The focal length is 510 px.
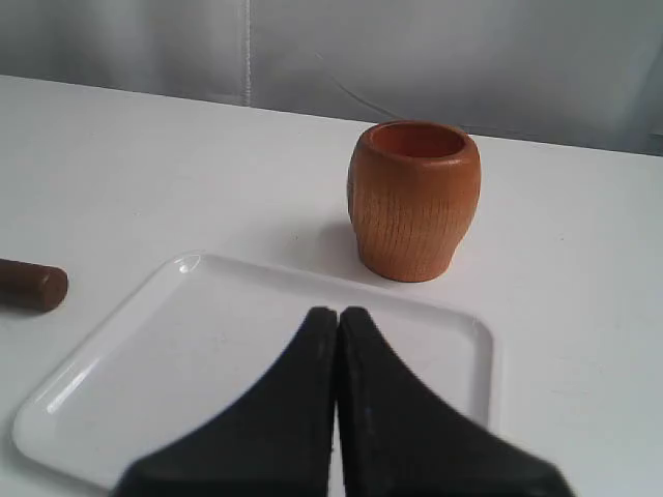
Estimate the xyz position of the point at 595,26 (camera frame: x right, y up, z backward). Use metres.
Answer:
(0.342, 0.262, -0.667)

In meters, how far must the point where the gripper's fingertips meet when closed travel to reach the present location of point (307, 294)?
0.288

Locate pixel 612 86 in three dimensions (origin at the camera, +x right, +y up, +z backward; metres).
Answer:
(0.384, 0.193, -0.701)

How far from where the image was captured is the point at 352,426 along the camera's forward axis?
0.076m

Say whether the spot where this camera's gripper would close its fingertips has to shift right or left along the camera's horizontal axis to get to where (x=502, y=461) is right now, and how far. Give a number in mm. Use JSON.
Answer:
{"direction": "right", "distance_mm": 17}

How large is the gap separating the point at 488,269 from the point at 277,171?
0.262 meters

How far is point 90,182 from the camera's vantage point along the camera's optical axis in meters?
0.541

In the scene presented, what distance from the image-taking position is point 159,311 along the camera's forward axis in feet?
1.260

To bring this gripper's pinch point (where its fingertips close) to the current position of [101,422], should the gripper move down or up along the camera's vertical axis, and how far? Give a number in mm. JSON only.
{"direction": "down", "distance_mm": 81}

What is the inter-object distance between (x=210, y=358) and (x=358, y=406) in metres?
0.294

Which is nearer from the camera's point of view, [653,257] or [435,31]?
[653,257]

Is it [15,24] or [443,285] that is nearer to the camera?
[443,285]

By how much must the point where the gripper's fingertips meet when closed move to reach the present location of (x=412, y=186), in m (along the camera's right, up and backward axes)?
(0.057, 0.063, -0.242)

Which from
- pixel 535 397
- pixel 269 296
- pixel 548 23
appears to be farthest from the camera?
pixel 548 23

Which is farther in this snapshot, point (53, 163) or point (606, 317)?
point (53, 163)

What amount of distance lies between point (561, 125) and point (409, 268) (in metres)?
0.463

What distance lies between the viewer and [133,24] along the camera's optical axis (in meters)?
0.762

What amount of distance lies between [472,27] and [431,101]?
4.50 inches

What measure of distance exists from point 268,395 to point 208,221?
0.431m

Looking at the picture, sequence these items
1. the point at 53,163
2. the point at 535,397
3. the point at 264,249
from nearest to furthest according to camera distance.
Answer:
the point at 535,397 < the point at 264,249 < the point at 53,163

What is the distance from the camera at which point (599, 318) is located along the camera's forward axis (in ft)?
1.322

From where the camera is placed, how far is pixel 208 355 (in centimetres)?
35.1

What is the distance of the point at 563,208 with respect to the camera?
0.543 metres

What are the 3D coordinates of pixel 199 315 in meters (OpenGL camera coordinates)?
(-0.098, -0.065, -0.383)

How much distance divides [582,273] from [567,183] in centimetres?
17.7

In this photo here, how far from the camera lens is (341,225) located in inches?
19.54

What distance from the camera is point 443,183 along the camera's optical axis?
0.363m
